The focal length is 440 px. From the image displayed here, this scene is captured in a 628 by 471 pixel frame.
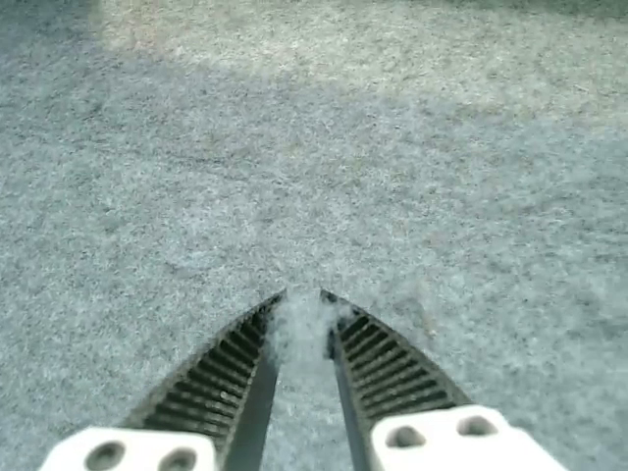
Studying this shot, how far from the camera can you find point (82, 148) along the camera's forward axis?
0.251 meters

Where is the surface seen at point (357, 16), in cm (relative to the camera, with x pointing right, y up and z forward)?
(2.8, 13.8, 28.2)

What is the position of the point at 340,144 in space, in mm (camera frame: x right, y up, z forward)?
(14, 47, 233)

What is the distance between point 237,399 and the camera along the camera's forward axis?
94 millimetres

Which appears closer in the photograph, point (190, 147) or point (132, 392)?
point (132, 392)

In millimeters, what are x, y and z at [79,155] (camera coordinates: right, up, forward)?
(-131, 44, 249)

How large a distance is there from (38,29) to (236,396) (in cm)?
33.0

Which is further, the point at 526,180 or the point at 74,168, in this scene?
the point at 74,168

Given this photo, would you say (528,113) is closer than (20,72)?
Yes

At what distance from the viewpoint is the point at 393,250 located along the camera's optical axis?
20.1 centimetres

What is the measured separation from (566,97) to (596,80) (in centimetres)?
2.1

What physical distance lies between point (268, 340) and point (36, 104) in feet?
0.810

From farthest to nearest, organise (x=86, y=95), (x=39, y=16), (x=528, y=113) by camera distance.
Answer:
(x=39, y=16), (x=86, y=95), (x=528, y=113)

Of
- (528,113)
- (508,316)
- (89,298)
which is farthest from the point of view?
(528,113)

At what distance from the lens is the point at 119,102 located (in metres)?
0.266

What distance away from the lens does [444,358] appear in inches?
6.94

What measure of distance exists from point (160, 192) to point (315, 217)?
83 mm

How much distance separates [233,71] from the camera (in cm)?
26.9

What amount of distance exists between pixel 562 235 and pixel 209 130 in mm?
184

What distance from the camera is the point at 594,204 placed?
0.201 metres

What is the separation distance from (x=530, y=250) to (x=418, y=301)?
0.055 meters

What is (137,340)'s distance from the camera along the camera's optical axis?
0.193m

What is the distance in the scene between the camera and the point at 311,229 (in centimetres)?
21.0
